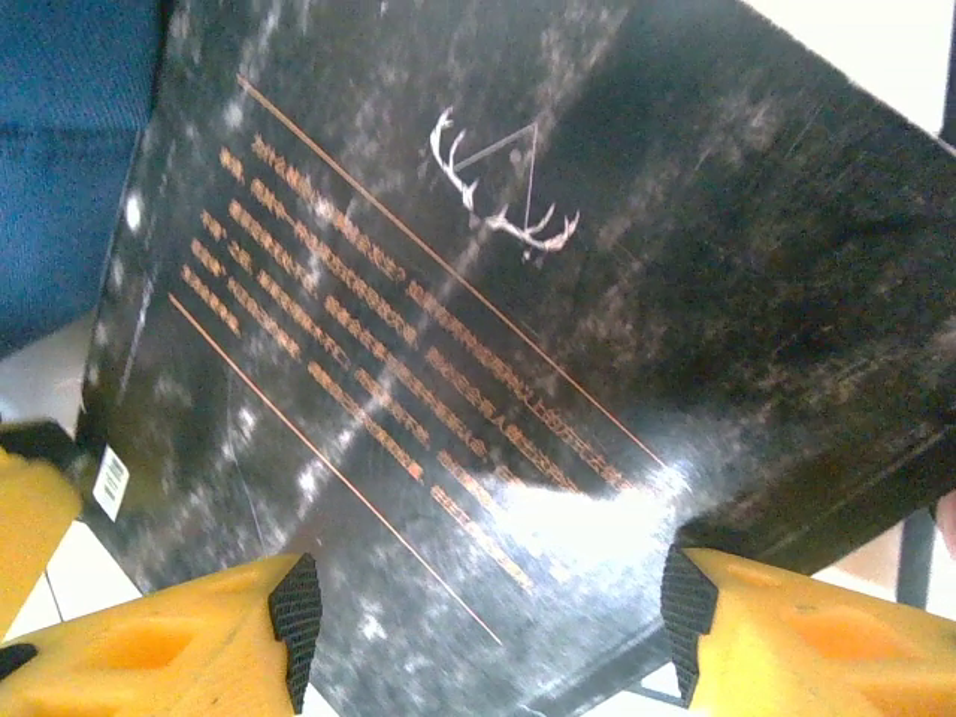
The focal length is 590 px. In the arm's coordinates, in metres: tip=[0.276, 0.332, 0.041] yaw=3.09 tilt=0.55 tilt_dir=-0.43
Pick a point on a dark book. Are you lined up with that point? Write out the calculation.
Dark book: pixel (496, 295)
Spot straight below the gripper: (542, 523)
Error right in the picture ~ -0.008 m
Error up in the picture ~ 0.043 m
Picture right, in the arm's axes = (cos(yaw), sin(yaw)) = (cos(3.09), sin(3.09)) = (-0.999, 0.052)
Picture up, in the arm's axes = (-sin(yaw), cos(yaw)) = (-0.052, -0.999)
Move = error right * picture right + error up * picture up = -0.008 * (-0.999, 0.052) + 0.043 * (-0.052, -0.999) = (0.006, -0.043) m
New position = tip + move = (0.276, 0.332) + (0.006, -0.043) = (0.282, 0.289) m
Distance to move = sqrt(0.006**2 + (-0.043)**2) = 0.043 m
Lined up (within 0.02 m)? 0.043 >= 0.02, so no
